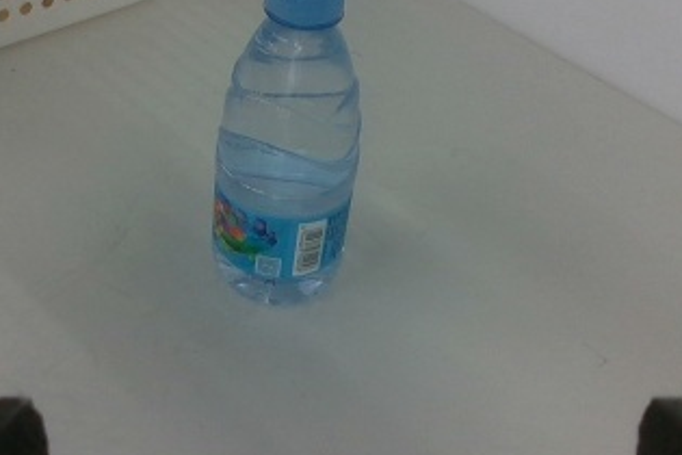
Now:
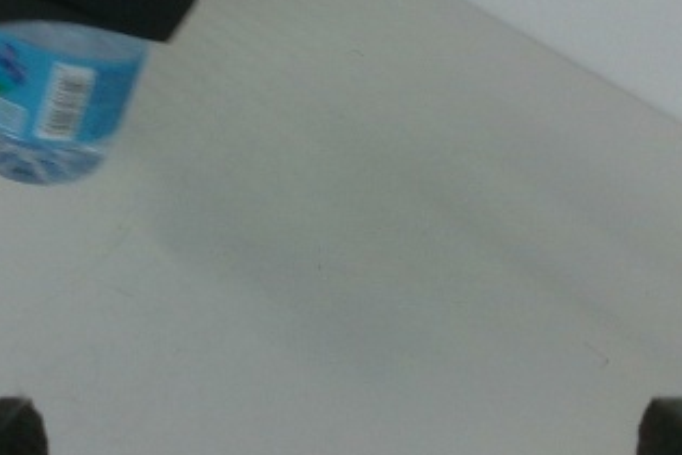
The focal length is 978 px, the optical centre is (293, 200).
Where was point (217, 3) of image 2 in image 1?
[213, 1]
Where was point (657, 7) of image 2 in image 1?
[656, 9]
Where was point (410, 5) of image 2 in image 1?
[407, 6]
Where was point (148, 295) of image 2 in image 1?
[139, 289]
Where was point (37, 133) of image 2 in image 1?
moved
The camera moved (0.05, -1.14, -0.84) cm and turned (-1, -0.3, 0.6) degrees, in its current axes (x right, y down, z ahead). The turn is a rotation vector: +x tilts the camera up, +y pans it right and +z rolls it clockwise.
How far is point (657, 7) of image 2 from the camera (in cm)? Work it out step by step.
Same point in image 1: (656, 9)
Lens distortion: small
Without the rotation = (656, 9) rotated by (1, 0.3, -0.6) degrees = (661, -13)
Shift in y = -13 − 7 = -20 px
Pixels from centre = -13 − 200 = -213 px
Depth = (focal length × move down − pixels from centre × move ahead) / shift = (978 × (-1.14) − (-213) × (-0.84)) / (-20) = (-1114.92 − 178.92) / (-20) = -1293.84 / (-20) = 64.7 cm
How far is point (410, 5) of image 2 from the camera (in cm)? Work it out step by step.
Same point in image 1: (407, 6)
Lens distortion: small
Without the rotation = (407, 6) rotated by (1, 0.3, -0.6) degrees = (410, -13)
Shift in y = -13 − 5 = -18 px
Pixels from centre = -13 − 200 = -213 px
Depth = (focal length × move down − pixels from centre × move ahead) / shift = (978 × (-1.14) − (-213) × (-0.84)) / (-18) = (-1114.92 − 178.92) / (-18) = -1293.84 / (-18) = 71.9 cm
